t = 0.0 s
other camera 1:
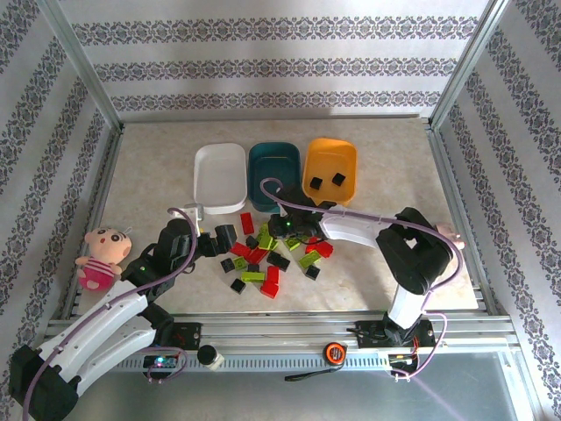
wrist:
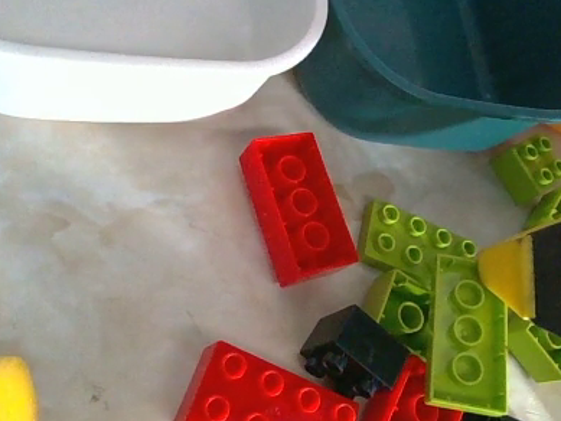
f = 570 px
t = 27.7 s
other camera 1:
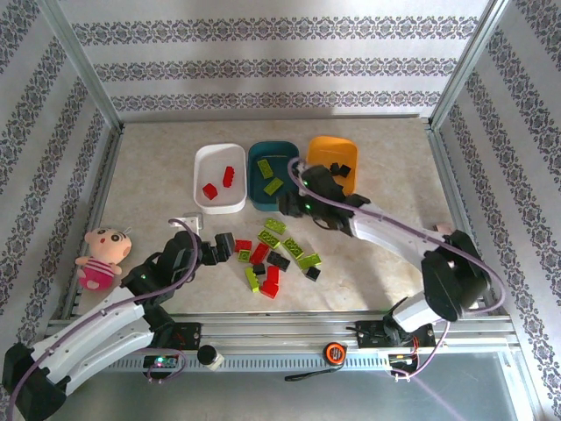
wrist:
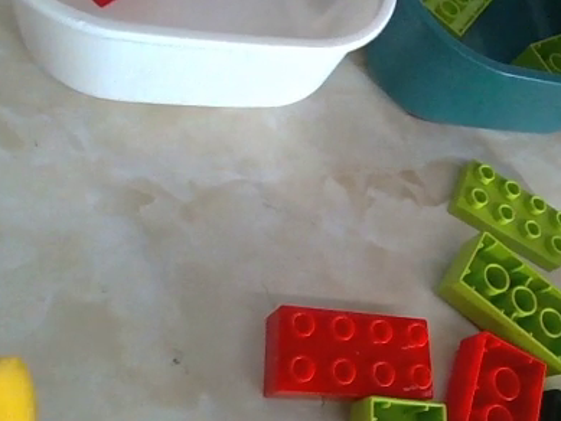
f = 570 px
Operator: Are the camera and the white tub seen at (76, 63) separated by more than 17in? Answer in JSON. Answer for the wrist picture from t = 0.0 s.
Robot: {"value": false}
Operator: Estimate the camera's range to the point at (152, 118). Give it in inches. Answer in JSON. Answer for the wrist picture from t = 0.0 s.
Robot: {"value_in": 9.6}
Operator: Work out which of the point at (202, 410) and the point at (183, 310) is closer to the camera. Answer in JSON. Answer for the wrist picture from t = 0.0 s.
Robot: {"value": "point at (202, 410)"}
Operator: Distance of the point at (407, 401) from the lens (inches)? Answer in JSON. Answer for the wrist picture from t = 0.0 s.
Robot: {"value_in": 9.3}
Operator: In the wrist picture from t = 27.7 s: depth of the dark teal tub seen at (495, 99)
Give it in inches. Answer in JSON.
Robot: {"value_in": 10.4}
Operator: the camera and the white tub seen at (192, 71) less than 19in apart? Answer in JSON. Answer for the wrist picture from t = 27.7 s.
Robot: {"value": true}
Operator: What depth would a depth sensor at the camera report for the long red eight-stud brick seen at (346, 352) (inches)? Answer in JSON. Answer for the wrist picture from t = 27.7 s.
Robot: {"value_in": 8.5}
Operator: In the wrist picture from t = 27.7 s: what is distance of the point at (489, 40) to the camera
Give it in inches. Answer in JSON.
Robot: {"value_in": 13.4}
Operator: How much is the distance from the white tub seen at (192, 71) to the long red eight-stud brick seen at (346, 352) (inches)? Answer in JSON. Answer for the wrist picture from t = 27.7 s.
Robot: {"value_in": 4.9}
